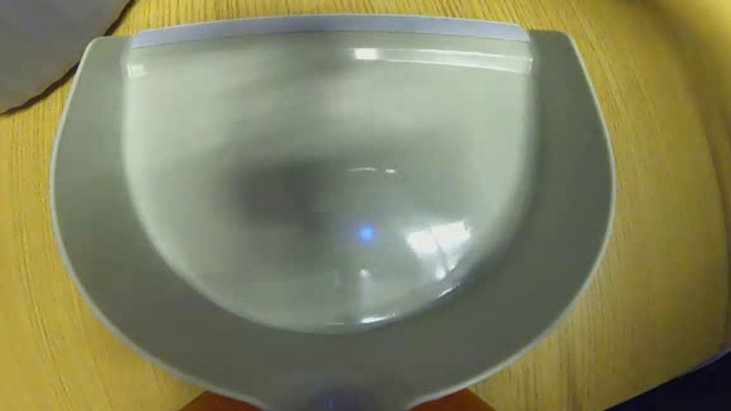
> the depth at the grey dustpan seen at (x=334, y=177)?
141 mm
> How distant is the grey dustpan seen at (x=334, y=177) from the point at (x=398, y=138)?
28 mm
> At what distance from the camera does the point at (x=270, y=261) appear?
135 mm
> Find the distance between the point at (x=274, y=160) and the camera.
139 mm
